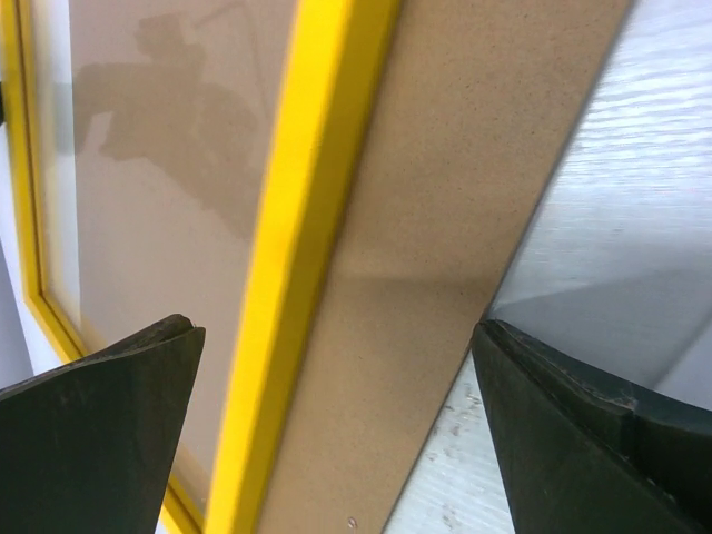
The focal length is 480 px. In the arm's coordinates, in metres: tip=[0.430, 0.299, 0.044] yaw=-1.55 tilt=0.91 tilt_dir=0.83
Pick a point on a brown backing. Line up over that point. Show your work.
Brown backing: at (494, 60)
Spot straight below the gripper: (384, 303)
Gap right in the picture ≈ 0.033 m
Gap up in the picture ≈ 0.076 m
Picture right, in the arm's axes = (cos(yaw), sin(yaw)) = (cos(-1.55), sin(-1.55)) = (0.021, -1.000)
Picture up, in the arm's axes = (-sin(yaw), cos(yaw)) = (1.000, 0.021)
Move = gap right × picture right + gap up × picture up = 0.033 × (0.021, -1.000) + 0.076 × (1.000, 0.021) = (0.077, -0.031) m
Goal = tip + move = (0.430, 0.299) + (0.077, -0.031) = (0.507, 0.268) m
Length of the move = √(0.077² + (-0.031)²) = 0.083 m
Lined up to begin with (within 0.02 m)? 0.083 ≥ 0.02, so no
